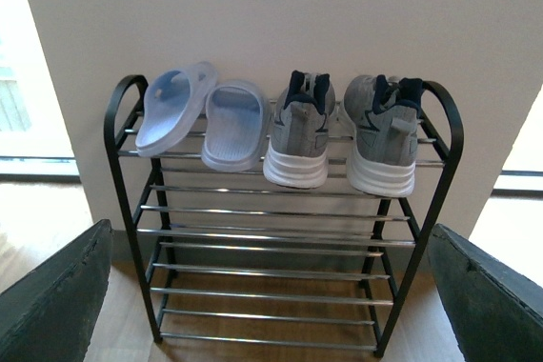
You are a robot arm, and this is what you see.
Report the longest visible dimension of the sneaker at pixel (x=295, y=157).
approx. 14.6 centimetres

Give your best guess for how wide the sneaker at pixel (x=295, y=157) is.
approx. 6.8 centimetres

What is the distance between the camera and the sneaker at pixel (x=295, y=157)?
approx. 46.9 centimetres

